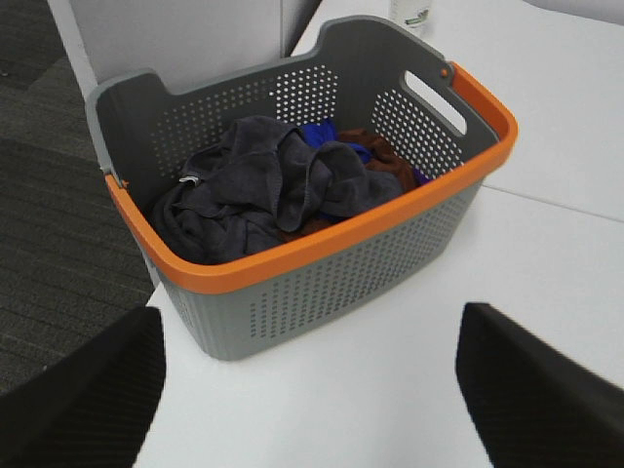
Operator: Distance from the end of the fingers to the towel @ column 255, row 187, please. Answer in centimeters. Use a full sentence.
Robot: Right now, the towel @ column 255, row 187 is 40.8 centimeters from the gripper tips.
